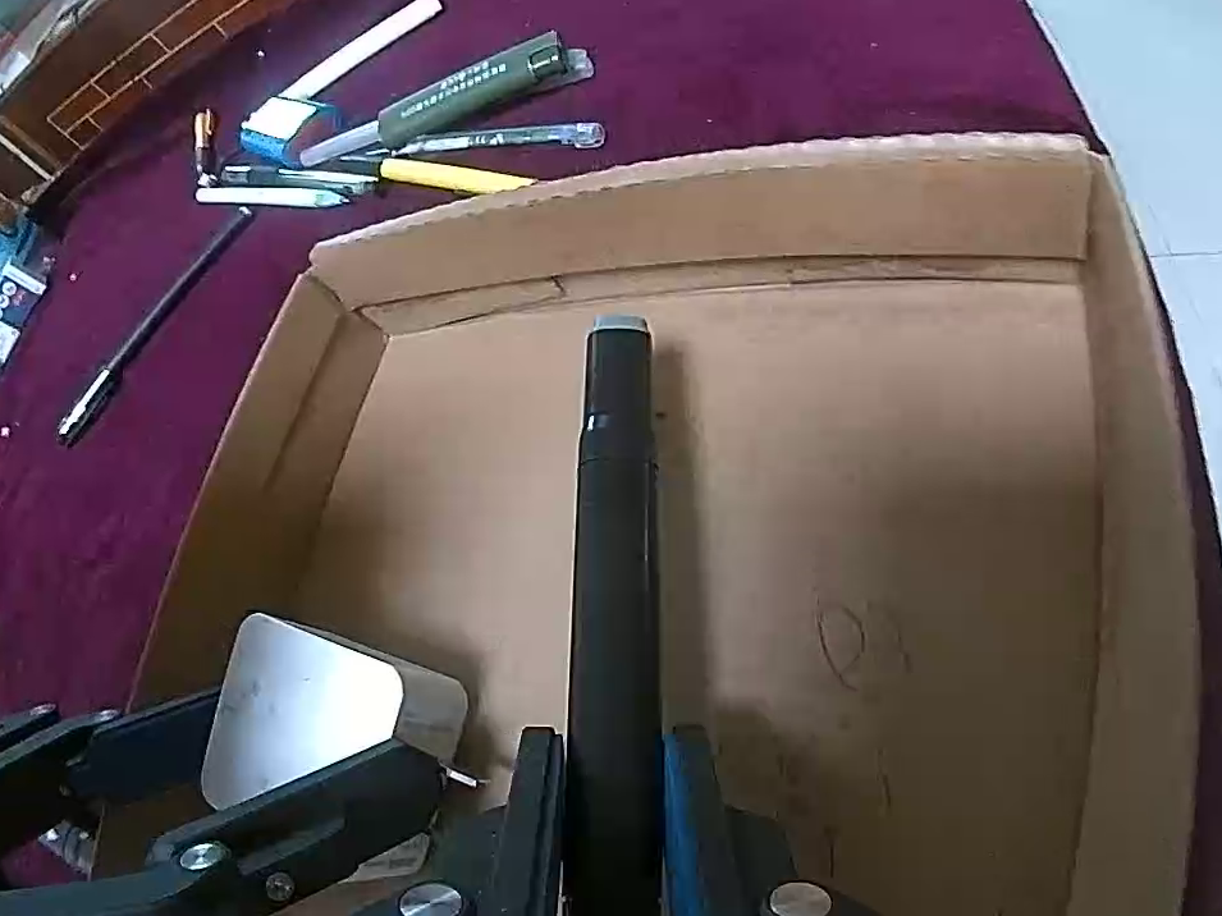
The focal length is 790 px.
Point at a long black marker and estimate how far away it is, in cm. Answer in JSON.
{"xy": [614, 612], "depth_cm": 12.9}
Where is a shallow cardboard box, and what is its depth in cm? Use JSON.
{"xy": [1124, 507], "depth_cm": 11.1}
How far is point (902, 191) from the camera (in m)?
0.14
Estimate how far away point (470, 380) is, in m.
0.21
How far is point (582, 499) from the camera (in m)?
0.14
